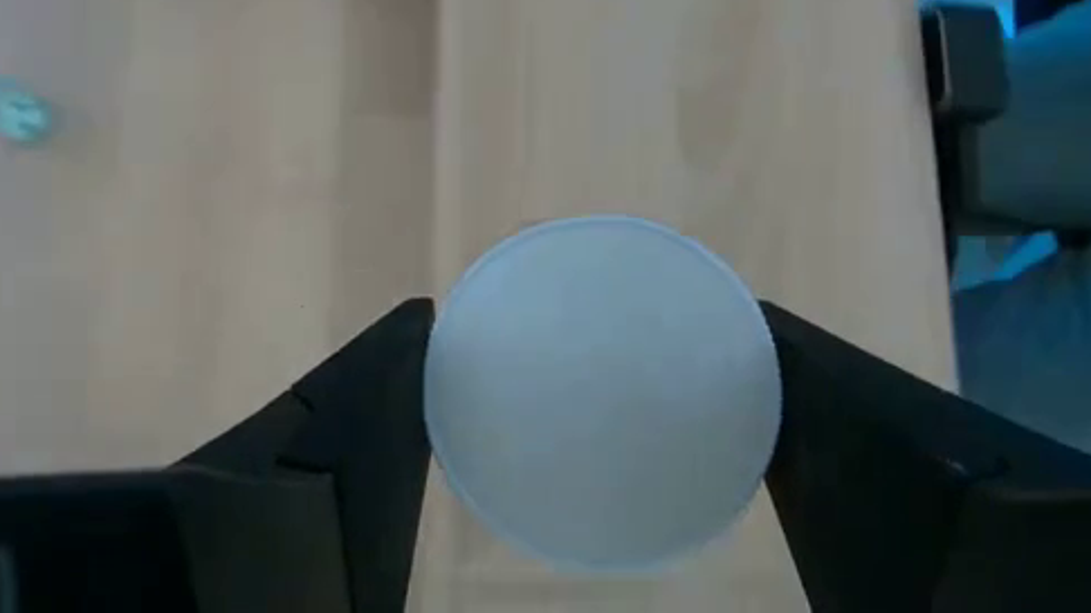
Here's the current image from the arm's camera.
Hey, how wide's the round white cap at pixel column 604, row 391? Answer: 4.5 centimetres
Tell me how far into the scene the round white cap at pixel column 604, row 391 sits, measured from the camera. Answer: 9.1 centimetres
